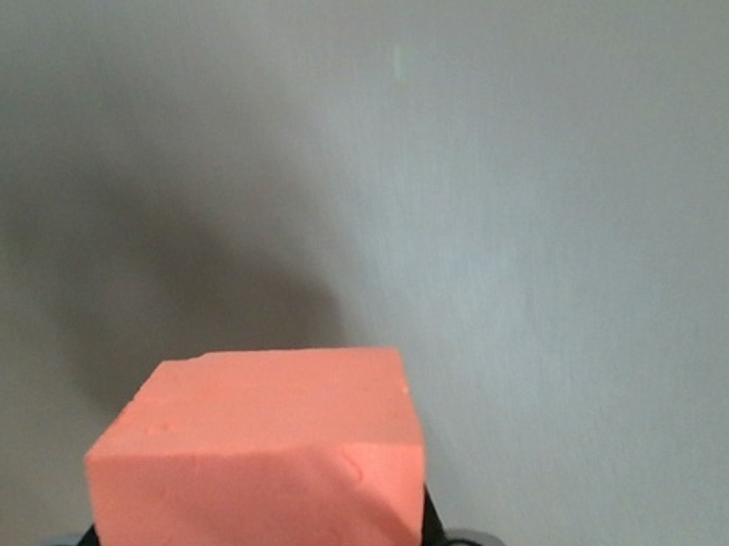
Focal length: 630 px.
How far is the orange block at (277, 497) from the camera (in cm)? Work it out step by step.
True size ≈ 5.9 cm
Edge pixels: (92, 497), (422, 497)
Size in pixels = 422 - 92 = 330 px
Depth = focal length · true size / size in pixels = 630 · 5.9 / 330 = 11.3 cm
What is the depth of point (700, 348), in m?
0.225
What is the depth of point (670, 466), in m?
0.230
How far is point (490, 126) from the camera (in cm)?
21.5
